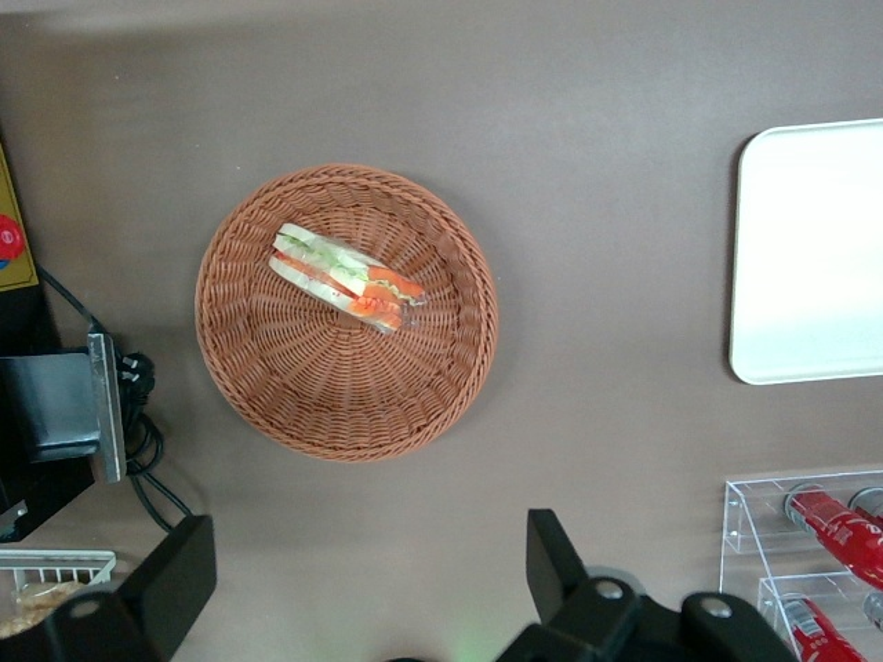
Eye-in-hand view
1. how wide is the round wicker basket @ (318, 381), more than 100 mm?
yep
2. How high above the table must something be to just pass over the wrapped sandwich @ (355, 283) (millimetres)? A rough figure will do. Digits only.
132
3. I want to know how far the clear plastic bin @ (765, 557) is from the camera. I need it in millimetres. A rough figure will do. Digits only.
645
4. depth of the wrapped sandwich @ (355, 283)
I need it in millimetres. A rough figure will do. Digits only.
435
